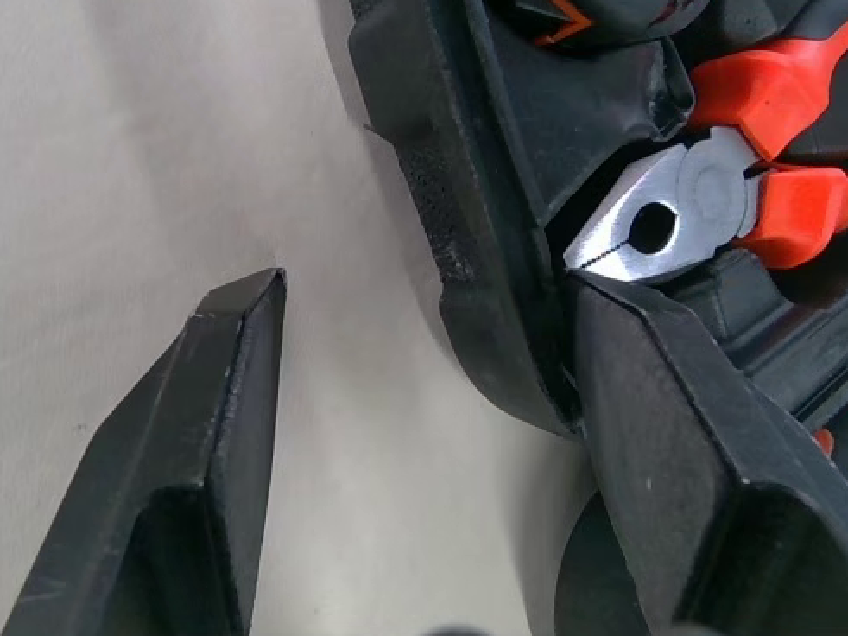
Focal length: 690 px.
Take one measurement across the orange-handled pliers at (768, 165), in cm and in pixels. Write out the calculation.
Real span ≈ 4.0 cm
Opposite edges: (720, 59), (810, 258)
Apparent span = √((810 - 720)² + (258 - 59)²) = 218 px
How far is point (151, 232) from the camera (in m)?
0.096
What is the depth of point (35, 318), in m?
0.089
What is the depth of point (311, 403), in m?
0.109
